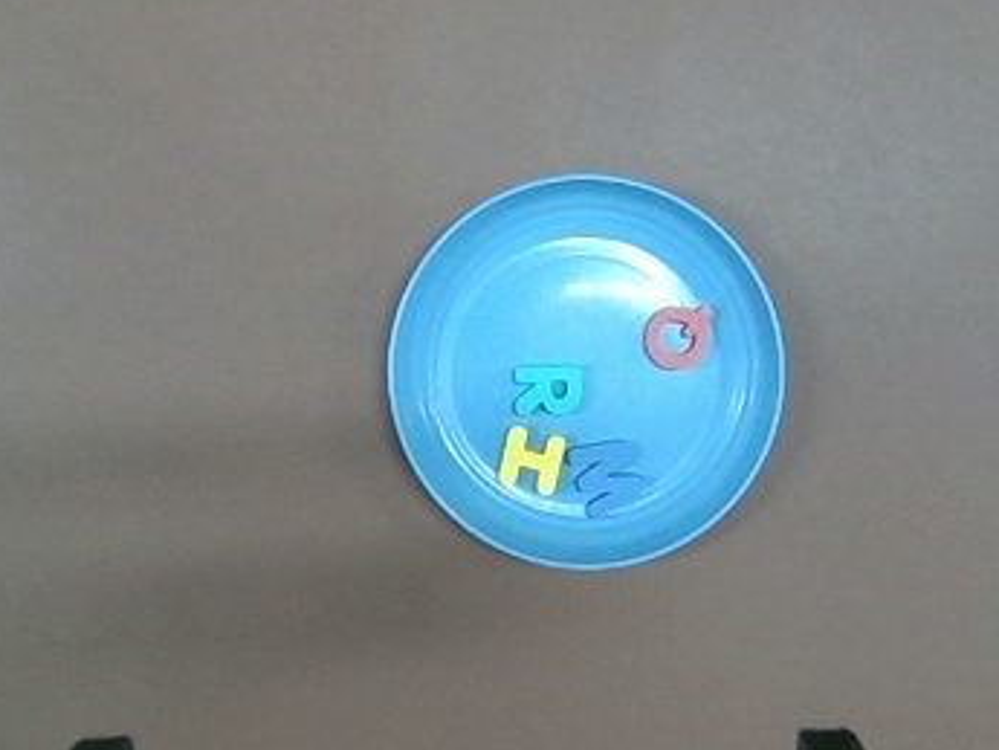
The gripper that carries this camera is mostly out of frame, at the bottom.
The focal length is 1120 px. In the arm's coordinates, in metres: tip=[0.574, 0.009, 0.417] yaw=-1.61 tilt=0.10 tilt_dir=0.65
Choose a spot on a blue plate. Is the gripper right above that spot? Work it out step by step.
Blue plate: pixel (586, 337)
Spot straight below the gripper: (566, 422)
Error right in the picture ≈ 0.011 m
Error up in the picture ≈ 0.043 m
Picture right, in the arm's axes = (cos(yaw), sin(yaw)) = (cos(-1.61), sin(-1.61)) = (-0.039, -0.999)
Picture up, in the arm's axes = (-sin(yaw), cos(yaw)) = (0.999, -0.039)
Move = error right × picture right + error up × picture up = 0.011 × (-0.039, -0.999) + 0.043 × (0.999, -0.039) = (0.043, -0.013) m
New position = tip + move = (0.574, 0.009) + (0.043, -0.013) = (0.617, -0.004) m
Distance to move = √(0.043² + (-0.013)²) = 0.045 m
Lined up (within 0.02 m)? 0.045 ≥ 0.02, so no
